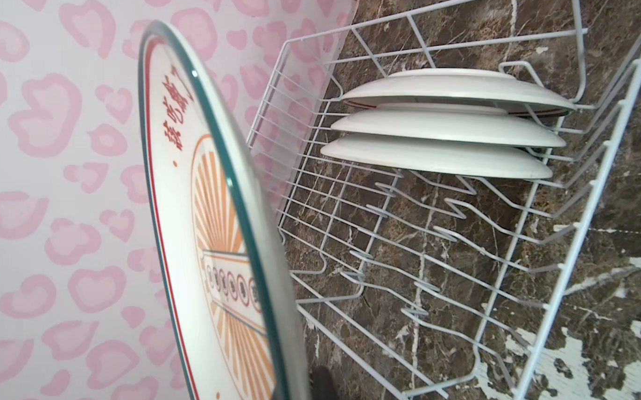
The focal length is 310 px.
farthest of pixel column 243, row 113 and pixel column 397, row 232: pixel column 243, row 113
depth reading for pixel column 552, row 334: 28.1 cm
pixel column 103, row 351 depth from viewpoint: 46.4 cm
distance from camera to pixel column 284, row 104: 59.8 cm
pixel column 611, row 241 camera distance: 27.6 cm
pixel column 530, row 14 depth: 38.4 cm
